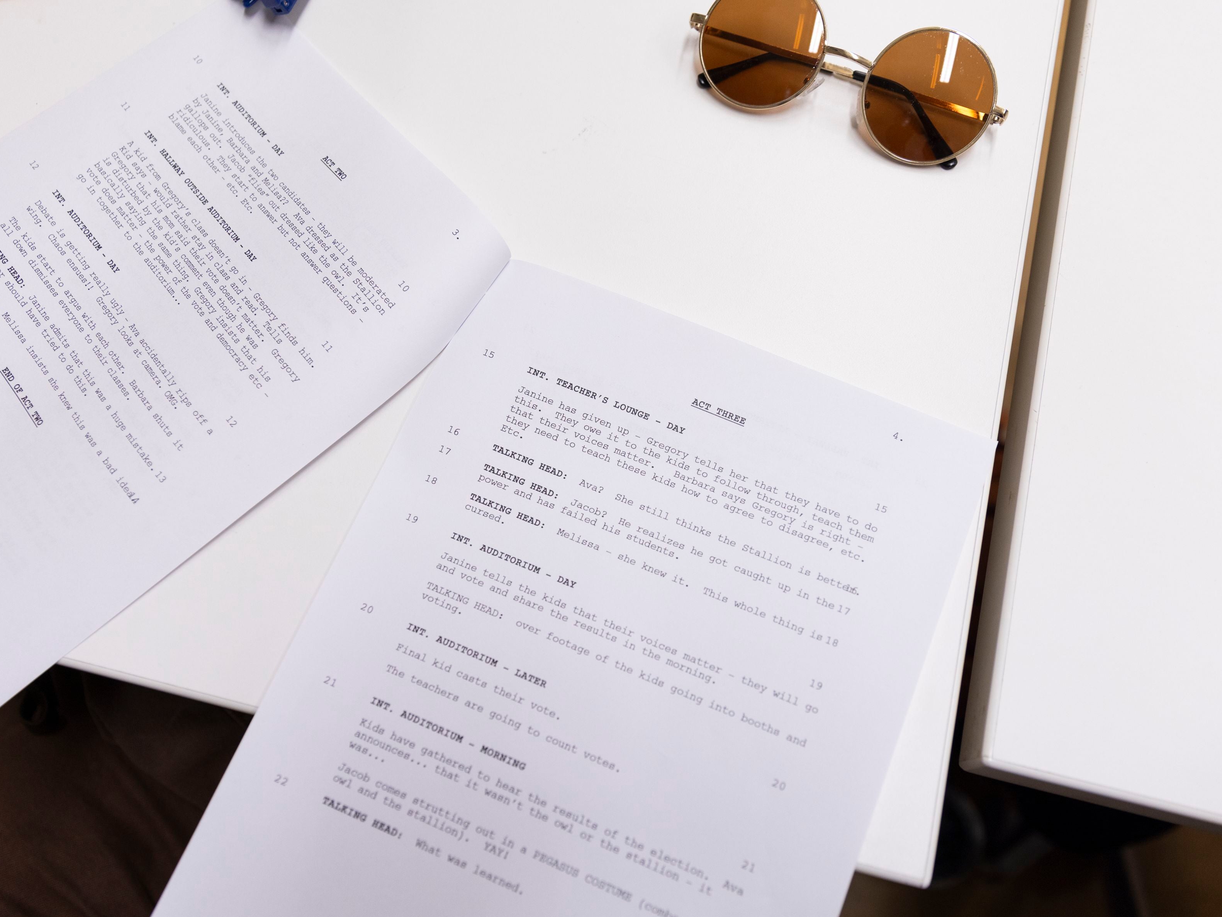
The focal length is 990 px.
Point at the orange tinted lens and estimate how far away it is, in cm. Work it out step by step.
Pixel: (929, 95)
Endpoints: (883, 149), (973, 45)
Apparent size = sqrt((973 - 883)^2 + (149 - 45)^2) = 138 px
True size: about 4.9 cm
Depth = focal length * true size / apparent size = 990 * 4.9 / 138 = 35.2 cm
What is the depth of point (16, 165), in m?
0.36
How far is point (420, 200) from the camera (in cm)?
34.7
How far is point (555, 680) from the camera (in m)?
0.31
